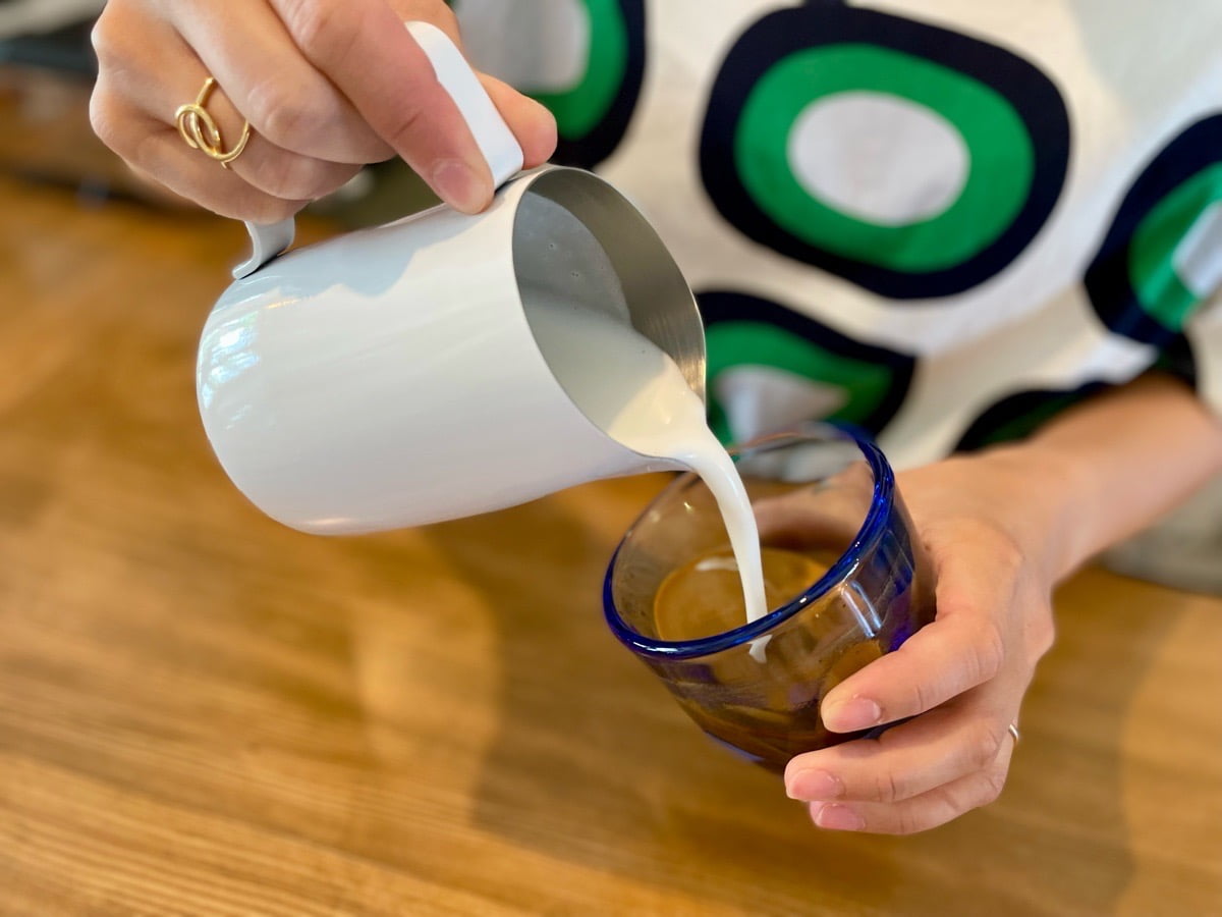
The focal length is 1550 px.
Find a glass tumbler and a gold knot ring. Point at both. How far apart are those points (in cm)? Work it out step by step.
Glass tumbler: at (799, 632), depth ≈ 36.9 cm
Gold knot ring: at (207, 128), depth ≈ 37.3 cm
Difference in the image plane ≈ 18.6 cm
Depth difference = 37.3 − 36.9 = 0.4 cm
Distance = √(difference in the image plane² + depth difference²) = √(18.6² + 0.4²) = 18.6 cm
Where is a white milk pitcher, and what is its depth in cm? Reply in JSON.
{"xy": [432, 346], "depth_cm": 35.4}
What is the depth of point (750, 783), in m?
0.459
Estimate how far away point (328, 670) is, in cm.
50.1
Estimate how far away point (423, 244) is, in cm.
36.5
